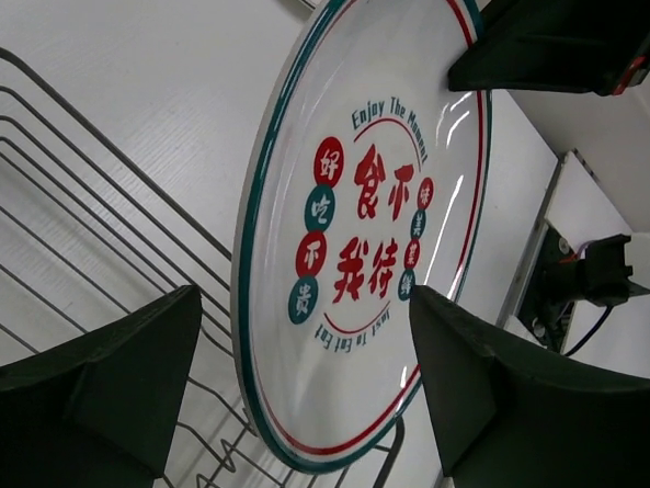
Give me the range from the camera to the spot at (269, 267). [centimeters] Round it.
It's about 13 cm away.
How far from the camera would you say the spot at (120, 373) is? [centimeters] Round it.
9 cm or so.
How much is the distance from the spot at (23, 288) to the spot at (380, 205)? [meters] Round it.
It comes to 0.29 m.
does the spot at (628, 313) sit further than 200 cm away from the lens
nope
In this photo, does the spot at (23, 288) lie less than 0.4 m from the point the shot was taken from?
yep
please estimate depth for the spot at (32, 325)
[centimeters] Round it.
32 cm from the camera.
